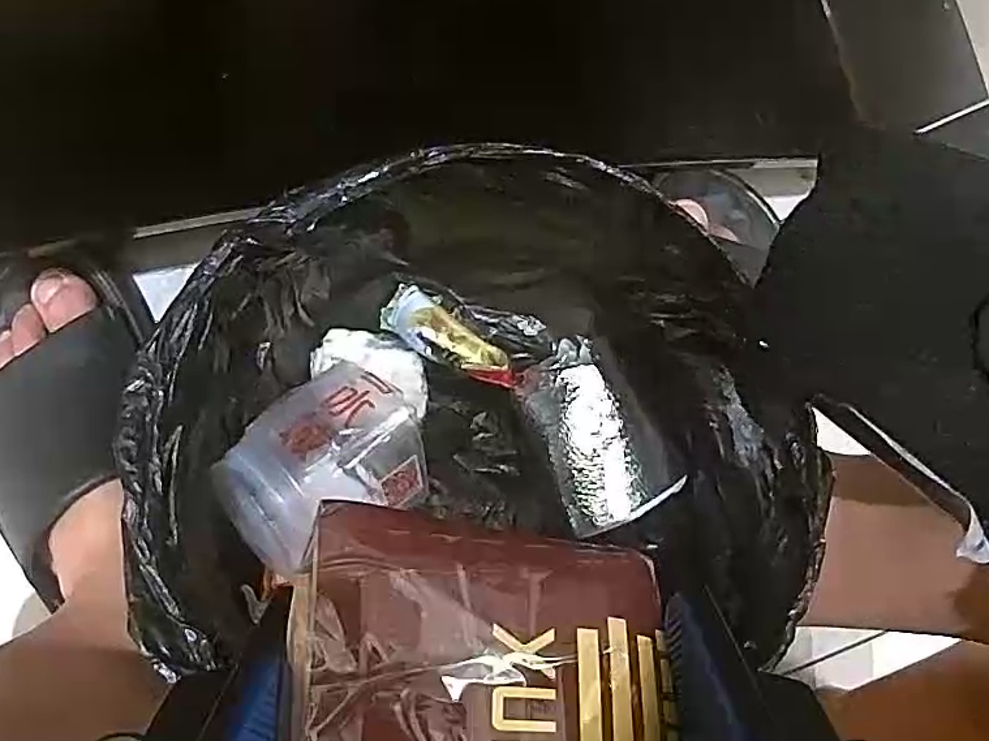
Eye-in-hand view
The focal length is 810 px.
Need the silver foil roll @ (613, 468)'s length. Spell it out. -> Eight centimetres.
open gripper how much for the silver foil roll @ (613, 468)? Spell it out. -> Five centimetres.
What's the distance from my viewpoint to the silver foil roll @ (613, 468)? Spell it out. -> Thirty-seven centimetres.
